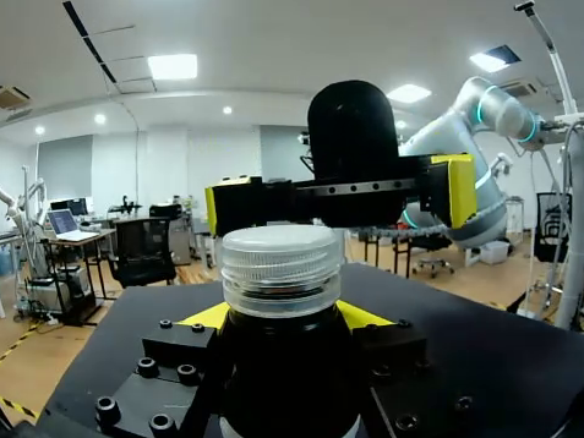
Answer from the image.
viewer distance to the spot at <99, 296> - 201 centimeters.
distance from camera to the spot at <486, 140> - 372 centimeters.
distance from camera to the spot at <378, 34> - 180 centimeters.
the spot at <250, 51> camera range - 205 centimeters.
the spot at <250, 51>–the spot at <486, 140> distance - 442 centimeters.
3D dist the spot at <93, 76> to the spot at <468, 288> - 460 centimeters.
